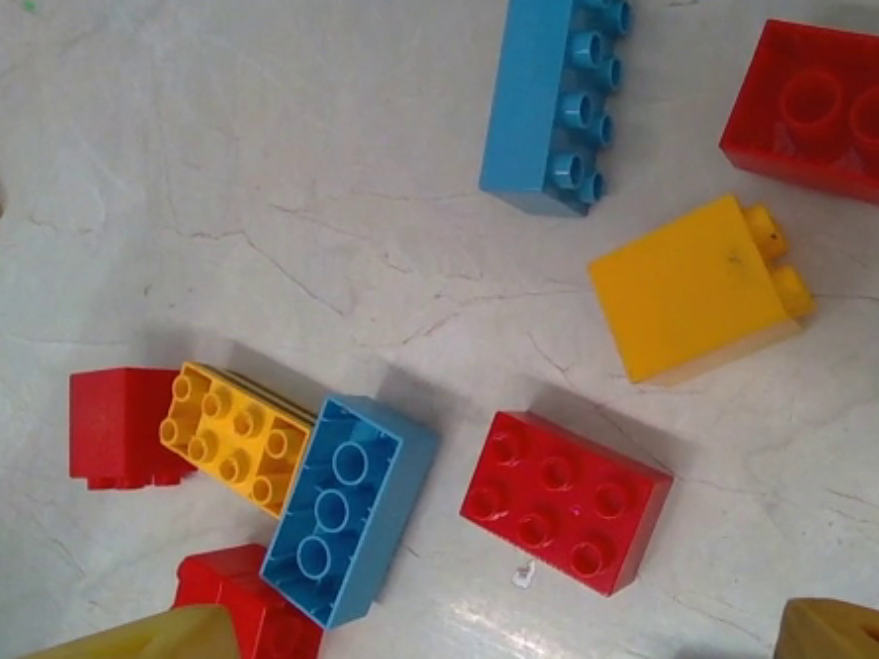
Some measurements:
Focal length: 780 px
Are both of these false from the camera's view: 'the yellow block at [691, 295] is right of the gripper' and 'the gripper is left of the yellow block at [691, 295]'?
no
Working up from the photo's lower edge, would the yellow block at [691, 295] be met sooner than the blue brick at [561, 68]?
yes
